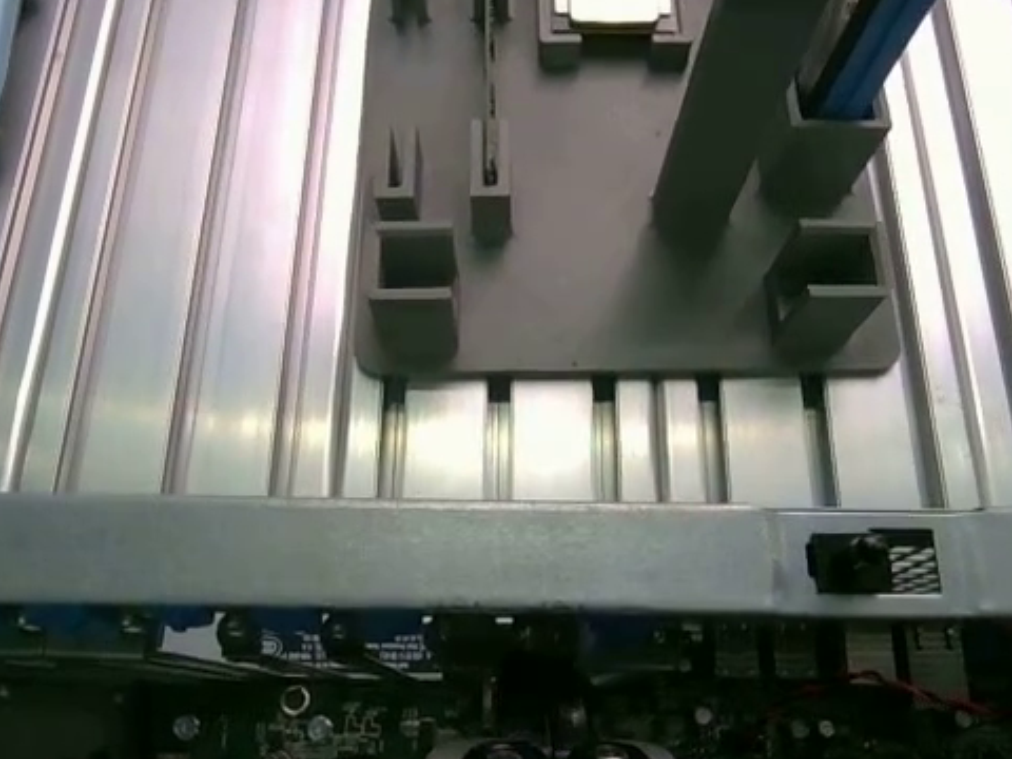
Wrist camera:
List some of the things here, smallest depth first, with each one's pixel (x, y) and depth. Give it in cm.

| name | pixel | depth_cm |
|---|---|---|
| silver metal bar | [954, 471] | 30.7 |
| silver metal bar | [443, 448] | 30.9 |
| silver metal bar | [553, 448] | 30.9 |
| silver metal bar | [766, 445] | 30.9 |
| silver metal bar | [637, 439] | 31.1 |
| silver metal bar | [679, 405] | 31.5 |

